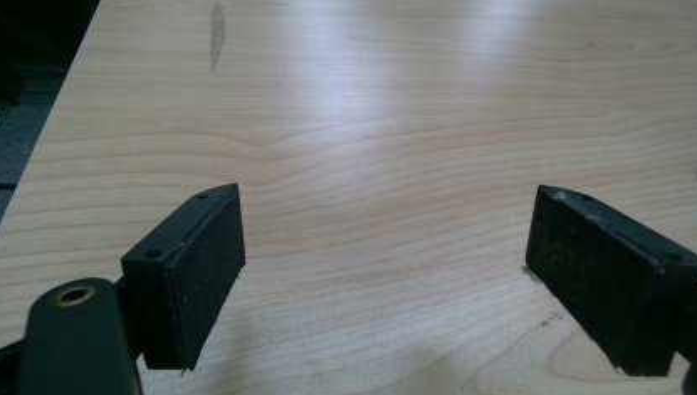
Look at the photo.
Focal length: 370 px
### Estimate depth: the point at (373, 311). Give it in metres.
0.123 m

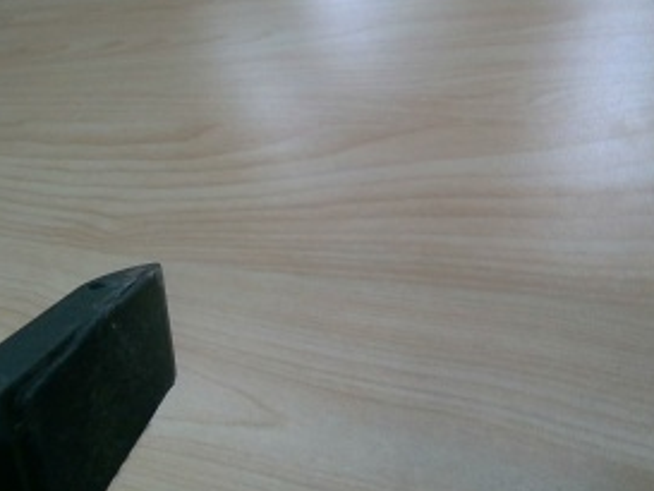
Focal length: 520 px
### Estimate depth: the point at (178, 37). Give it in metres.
0.359 m

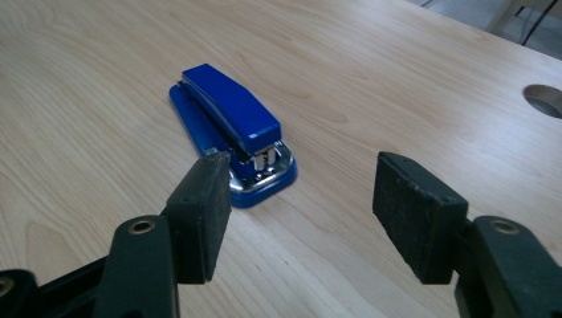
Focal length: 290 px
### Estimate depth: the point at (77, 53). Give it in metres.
0.293 m

